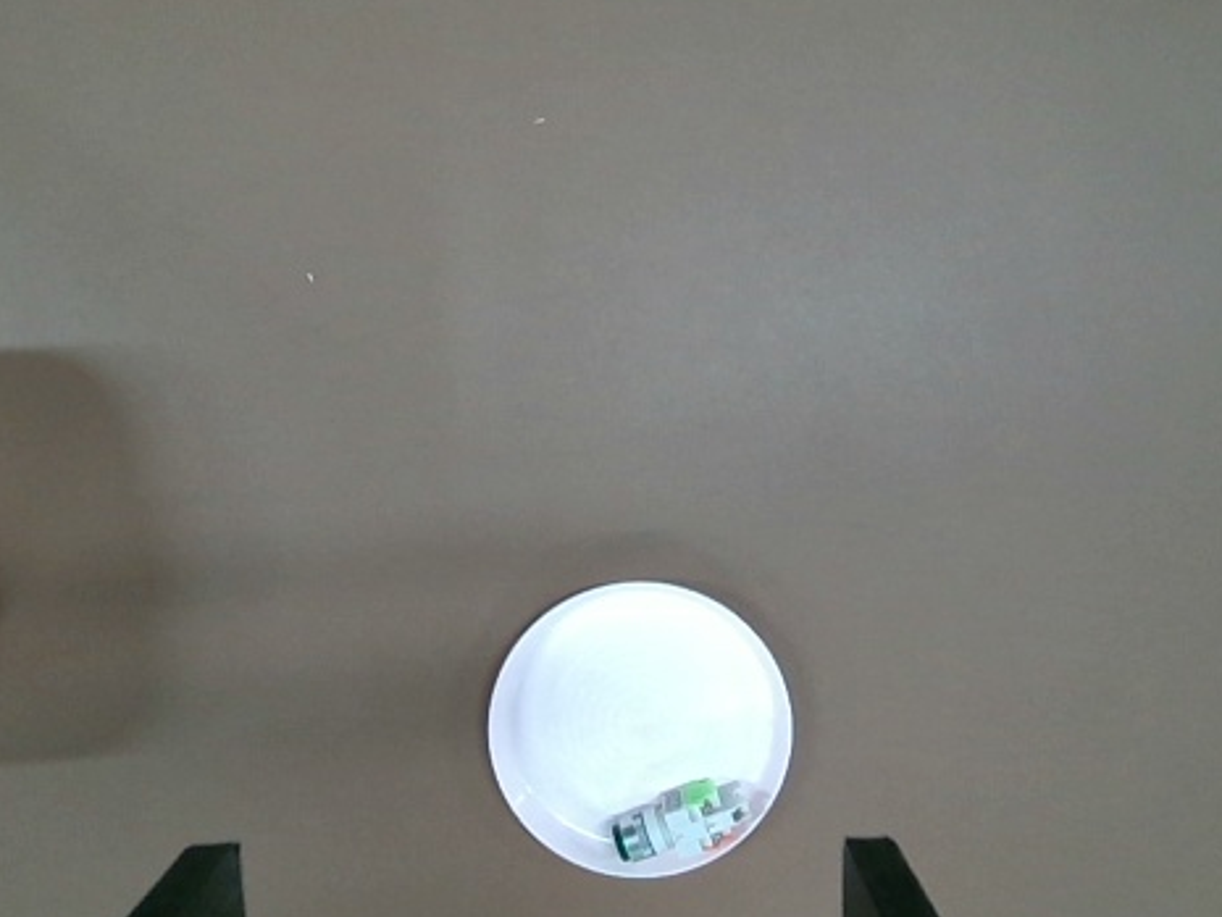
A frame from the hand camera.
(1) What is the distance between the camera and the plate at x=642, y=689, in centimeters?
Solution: 62.5
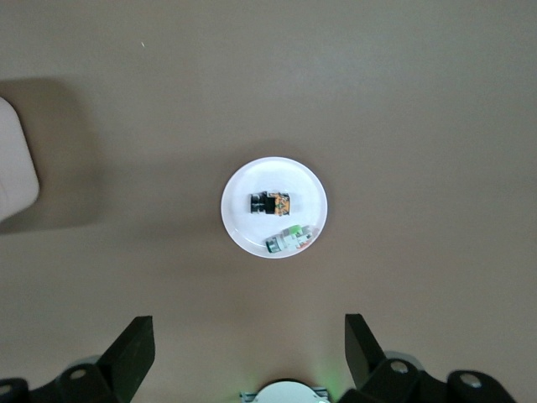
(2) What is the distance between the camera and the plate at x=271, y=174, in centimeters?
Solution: 55.7
